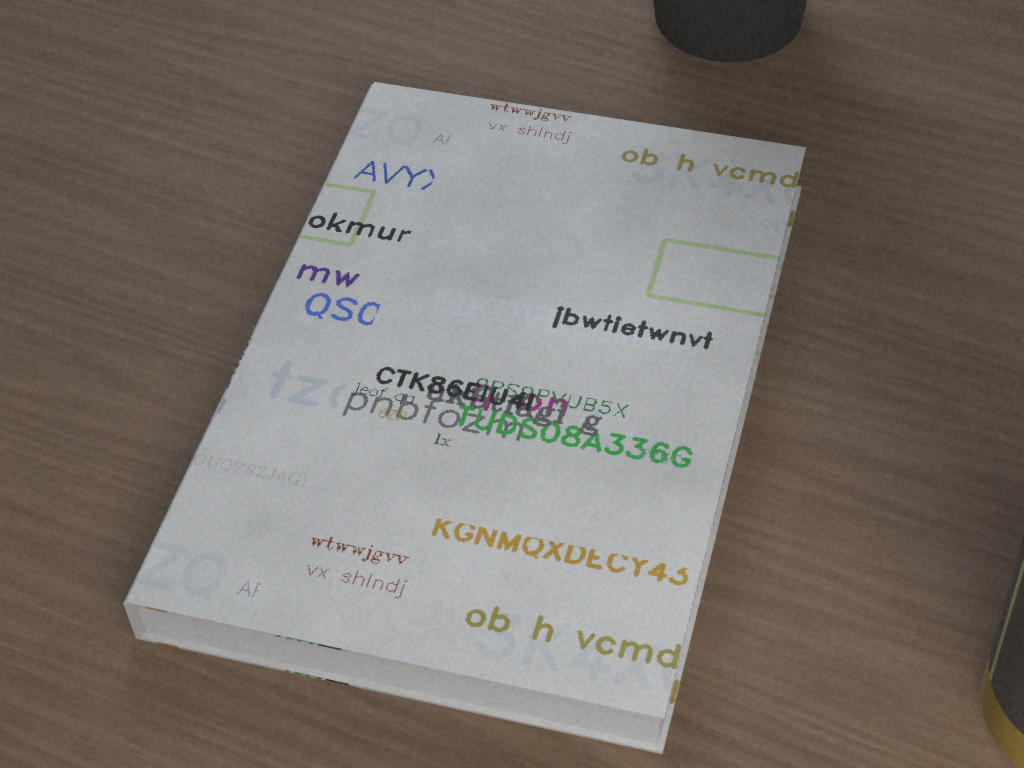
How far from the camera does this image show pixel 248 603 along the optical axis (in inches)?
19.98

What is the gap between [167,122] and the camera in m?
0.66

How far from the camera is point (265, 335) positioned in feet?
1.87

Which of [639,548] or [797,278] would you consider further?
[797,278]

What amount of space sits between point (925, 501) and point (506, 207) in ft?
0.53

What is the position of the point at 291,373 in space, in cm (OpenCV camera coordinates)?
(-6.6, -0.3, 56.0)

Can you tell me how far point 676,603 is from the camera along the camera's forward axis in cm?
50.2

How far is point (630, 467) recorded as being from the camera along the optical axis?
1.746 ft

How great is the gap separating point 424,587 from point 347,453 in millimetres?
53

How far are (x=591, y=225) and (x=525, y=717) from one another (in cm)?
17.0

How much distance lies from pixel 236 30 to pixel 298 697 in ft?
0.94

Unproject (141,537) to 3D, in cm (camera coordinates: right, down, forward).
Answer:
(-10.8, 4.5, 54.6)

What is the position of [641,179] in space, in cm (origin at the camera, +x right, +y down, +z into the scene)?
(4.2, -6.6, 60.8)

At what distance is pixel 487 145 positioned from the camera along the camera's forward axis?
621mm

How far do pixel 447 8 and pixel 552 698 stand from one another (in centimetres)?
30.6

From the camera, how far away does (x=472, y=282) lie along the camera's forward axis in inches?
22.89

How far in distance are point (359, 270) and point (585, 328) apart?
75 mm

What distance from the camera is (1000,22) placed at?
680 millimetres

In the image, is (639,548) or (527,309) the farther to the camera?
(527,309)

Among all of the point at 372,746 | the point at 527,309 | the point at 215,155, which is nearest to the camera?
the point at 372,746

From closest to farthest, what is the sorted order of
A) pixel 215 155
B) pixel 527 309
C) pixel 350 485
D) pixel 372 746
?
pixel 372 746 < pixel 350 485 < pixel 527 309 < pixel 215 155

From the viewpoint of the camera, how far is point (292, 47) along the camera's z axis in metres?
0.69
